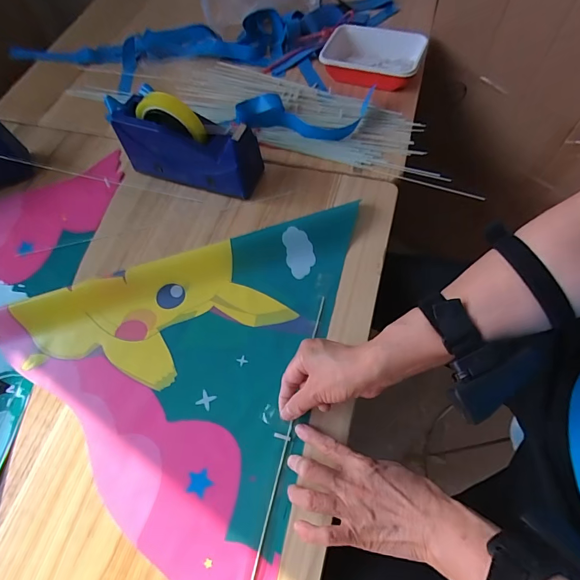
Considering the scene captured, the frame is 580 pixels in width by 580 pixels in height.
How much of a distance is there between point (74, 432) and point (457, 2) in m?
0.80

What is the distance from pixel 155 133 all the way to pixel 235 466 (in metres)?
0.44

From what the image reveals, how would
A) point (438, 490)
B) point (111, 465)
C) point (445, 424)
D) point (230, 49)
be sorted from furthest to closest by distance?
point (445, 424) → point (230, 49) → point (111, 465) → point (438, 490)

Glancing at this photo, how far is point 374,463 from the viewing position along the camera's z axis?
338mm

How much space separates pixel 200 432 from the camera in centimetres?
40.7

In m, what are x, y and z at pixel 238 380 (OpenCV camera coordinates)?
(-0.060, 0.105, 0.432)

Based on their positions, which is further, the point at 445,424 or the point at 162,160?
the point at 445,424

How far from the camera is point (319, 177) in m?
0.57

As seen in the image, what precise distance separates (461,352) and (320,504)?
180 mm

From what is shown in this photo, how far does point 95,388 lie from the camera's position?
0.44 metres

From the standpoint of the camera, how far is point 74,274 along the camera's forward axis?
0.54m

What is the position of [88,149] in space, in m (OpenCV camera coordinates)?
(-0.357, -0.250, 0.655)

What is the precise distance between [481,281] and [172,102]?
0.44 meters

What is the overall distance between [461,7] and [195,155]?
0.47 m

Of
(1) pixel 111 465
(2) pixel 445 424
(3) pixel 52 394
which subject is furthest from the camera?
(2) pixel 445 424

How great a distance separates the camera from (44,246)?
54.5 cm

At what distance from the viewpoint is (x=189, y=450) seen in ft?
1.31

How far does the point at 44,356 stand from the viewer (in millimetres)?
463

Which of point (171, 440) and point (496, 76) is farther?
point (496, 76)

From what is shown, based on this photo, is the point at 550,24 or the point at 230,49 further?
the point at 230,49

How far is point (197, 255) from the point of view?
491 mm

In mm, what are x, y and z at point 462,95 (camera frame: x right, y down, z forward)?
(325, -366, 695)

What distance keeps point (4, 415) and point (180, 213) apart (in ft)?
1.09
